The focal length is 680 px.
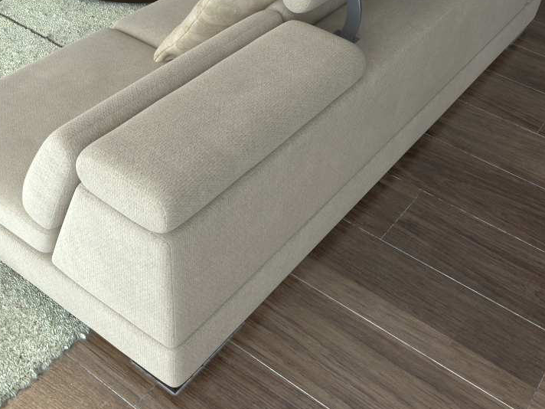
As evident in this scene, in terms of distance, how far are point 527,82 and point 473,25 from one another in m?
0.67

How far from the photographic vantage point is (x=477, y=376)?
6.06 feet

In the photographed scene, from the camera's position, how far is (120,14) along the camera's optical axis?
3.04 metres

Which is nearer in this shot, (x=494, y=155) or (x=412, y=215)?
(x=412, y=215)

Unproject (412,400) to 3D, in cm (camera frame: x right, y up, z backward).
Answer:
(36, -51, -178)

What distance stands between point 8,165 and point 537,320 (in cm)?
154

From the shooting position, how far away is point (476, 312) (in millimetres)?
2002

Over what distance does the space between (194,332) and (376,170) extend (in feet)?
2.92

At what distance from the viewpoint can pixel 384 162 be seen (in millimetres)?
2250

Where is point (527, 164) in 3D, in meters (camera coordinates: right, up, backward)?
(0.95, 0.15, -2.51)

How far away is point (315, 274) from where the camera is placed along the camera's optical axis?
6.76ft

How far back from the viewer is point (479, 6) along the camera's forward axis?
2330 millimetres

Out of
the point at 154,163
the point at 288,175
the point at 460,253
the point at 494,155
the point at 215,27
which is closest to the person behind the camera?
the point at 154,163

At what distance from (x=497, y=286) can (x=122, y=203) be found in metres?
1.25

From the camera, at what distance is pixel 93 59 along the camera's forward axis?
211 centimetres

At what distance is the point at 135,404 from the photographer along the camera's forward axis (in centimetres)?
173

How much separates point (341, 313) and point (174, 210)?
835mm

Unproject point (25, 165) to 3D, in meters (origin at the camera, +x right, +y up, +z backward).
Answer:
(-0.63, 0.10, -1.75)

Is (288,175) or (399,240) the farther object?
(399,240)

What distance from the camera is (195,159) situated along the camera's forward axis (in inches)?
53.0

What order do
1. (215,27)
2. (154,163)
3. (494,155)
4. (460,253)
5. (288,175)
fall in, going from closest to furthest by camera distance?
1. (154,163)
2. (288,175)
3. (215,27)
4. (460,253)
5. (494,155)

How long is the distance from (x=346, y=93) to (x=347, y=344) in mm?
690

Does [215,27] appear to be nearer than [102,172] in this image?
No
